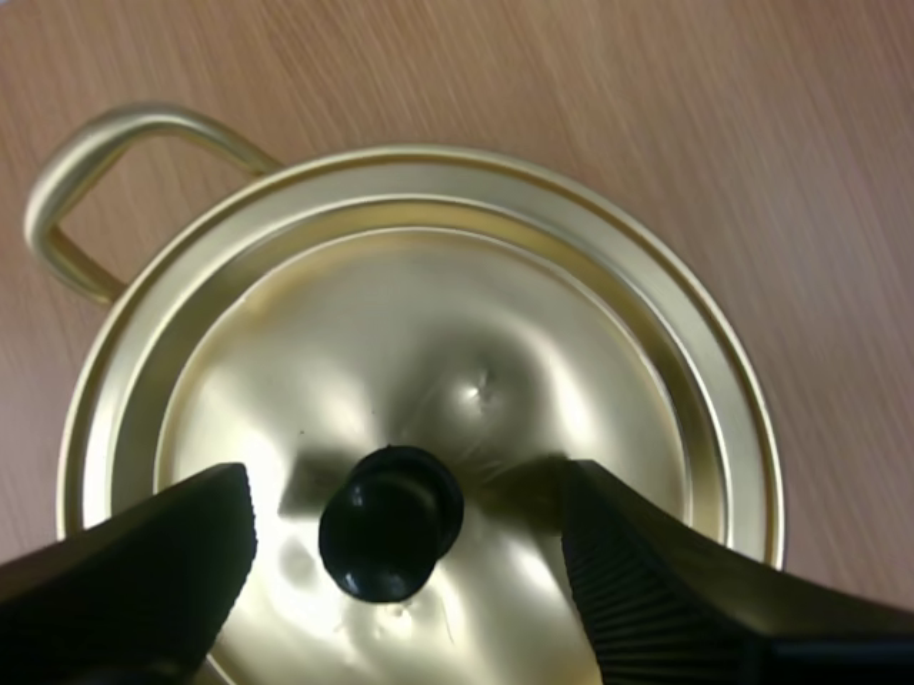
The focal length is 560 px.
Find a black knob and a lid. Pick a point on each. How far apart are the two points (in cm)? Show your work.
Black knob: pixel (392, 521), depth ≈ 10.7 cm
Lid: pixel (449, 303), depth ≈ 14.0 cm
Gap across the image ≈ 4.6 cm
Depth gap = 14.0 − 10.7 = 3.3 cm
Straight-line distance = √(gap across the image² + depth gap²) = √(4.6² + 3.3²) = 5.7 cm
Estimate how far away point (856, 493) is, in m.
0.189
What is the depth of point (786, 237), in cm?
19.1
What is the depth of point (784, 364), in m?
0.191
